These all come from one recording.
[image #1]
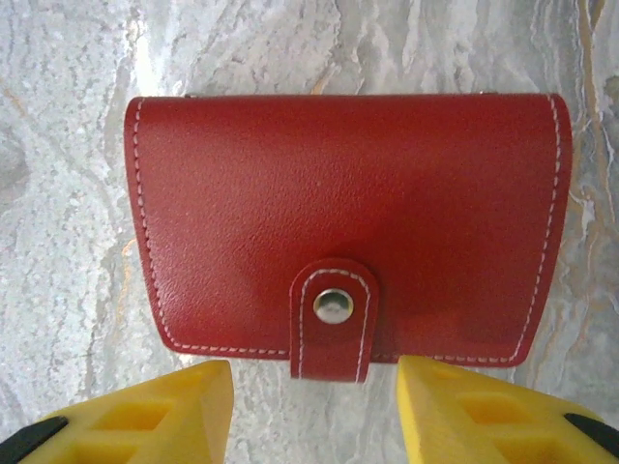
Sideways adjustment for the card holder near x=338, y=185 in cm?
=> Right by 0.5 centimetres.
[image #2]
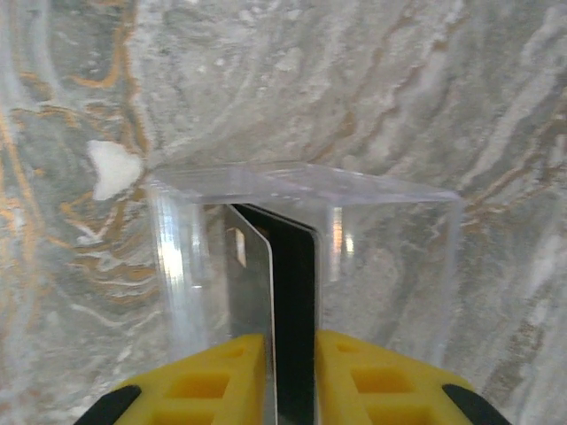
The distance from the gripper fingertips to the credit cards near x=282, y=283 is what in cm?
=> 1.6 centimetres.
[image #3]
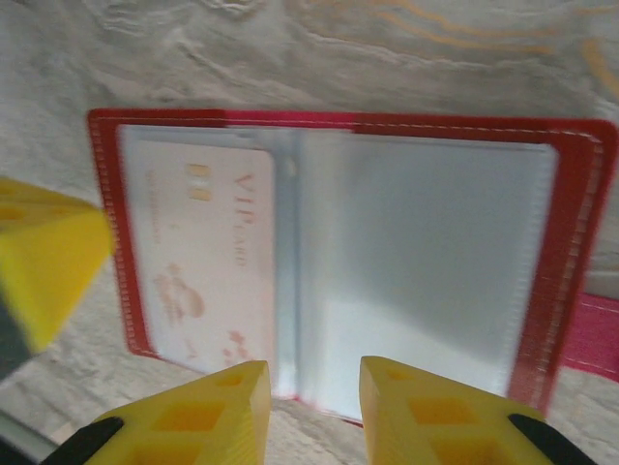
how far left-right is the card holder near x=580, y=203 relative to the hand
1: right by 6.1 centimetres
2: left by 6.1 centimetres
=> 1
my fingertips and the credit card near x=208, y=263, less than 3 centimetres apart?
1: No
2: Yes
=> 1
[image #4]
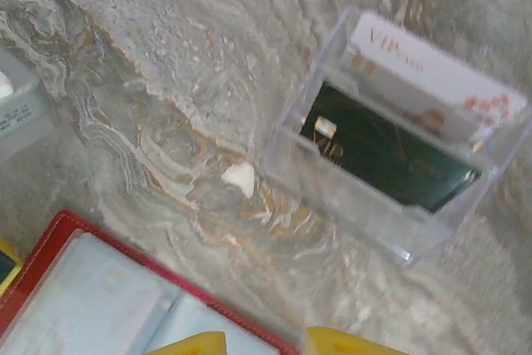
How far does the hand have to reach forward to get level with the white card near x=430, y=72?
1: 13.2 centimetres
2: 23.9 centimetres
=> 1
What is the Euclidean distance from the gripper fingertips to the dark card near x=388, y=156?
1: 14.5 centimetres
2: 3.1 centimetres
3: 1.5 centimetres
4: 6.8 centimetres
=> 1
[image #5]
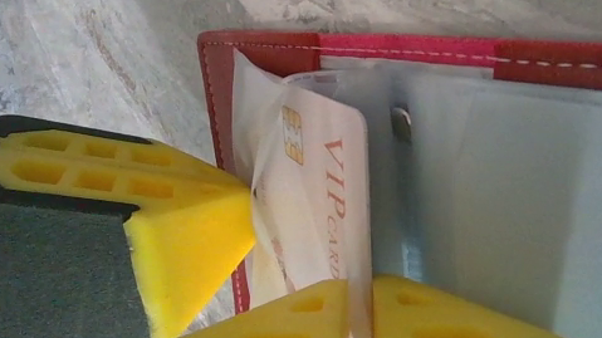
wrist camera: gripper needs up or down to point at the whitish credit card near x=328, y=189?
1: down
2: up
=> 2
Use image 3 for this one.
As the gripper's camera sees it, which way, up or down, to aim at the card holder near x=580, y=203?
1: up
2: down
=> 1
